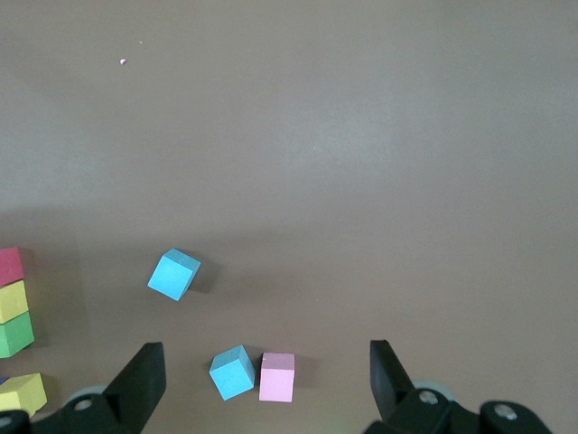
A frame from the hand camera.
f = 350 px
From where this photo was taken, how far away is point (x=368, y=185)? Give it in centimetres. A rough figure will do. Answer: 64 centimetres
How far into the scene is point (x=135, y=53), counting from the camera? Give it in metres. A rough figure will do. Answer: 0.61 metres
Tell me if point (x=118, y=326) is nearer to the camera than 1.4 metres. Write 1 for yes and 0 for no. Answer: 1
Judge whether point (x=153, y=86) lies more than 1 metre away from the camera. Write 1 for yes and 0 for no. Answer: 0
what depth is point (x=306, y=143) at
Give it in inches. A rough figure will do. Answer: 25 inches
